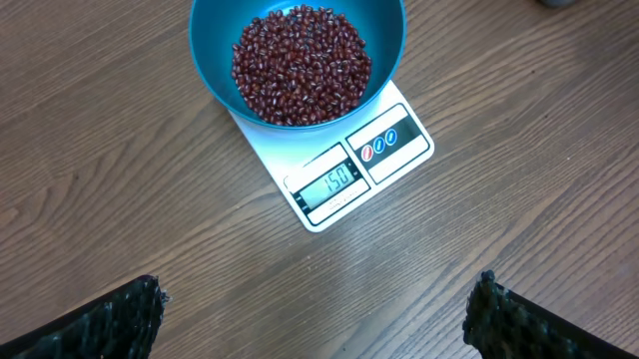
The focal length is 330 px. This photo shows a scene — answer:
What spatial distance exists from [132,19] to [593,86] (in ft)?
1.68

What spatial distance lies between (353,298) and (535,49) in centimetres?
33.1

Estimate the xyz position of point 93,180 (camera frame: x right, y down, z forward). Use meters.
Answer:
(-0.237, 0.000, 0.335)

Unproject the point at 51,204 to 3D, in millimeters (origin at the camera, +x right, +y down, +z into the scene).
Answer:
(-279, 25, 332)

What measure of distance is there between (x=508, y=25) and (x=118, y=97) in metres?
0.43

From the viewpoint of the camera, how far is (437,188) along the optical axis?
13.03 inches

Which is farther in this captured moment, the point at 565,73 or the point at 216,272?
the point at 565,73

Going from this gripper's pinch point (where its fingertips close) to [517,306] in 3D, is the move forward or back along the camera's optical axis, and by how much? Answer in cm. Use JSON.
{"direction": "back", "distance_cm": 1.9}

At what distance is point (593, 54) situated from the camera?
350mm

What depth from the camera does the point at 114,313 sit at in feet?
0.25

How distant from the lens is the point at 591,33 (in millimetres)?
353

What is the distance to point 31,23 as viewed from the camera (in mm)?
362

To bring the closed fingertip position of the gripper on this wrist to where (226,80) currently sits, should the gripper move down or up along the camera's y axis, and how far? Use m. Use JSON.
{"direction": "up", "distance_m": 0.123}

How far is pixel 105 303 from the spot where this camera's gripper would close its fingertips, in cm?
5.3

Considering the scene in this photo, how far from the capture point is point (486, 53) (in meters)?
0.35

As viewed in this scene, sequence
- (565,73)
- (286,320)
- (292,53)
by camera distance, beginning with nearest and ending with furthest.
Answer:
(292,53) < (286,320) < (565,73)

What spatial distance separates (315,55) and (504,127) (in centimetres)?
21.2

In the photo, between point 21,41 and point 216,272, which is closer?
point 216,272

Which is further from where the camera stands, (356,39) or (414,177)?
(414,177)

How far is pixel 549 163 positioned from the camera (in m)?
0.33

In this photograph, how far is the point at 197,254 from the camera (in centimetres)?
32.3

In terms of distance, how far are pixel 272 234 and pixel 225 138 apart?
112 mm

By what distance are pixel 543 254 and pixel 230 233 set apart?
0.32m

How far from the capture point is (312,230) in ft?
1.02

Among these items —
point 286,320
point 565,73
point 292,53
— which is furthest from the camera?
point 565,73

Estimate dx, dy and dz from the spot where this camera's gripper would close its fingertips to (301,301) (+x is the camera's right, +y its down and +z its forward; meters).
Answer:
(-0.019, 0.085, 0.221)

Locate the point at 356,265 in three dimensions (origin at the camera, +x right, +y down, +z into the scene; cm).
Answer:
(3.5, 8.4, 32.1)
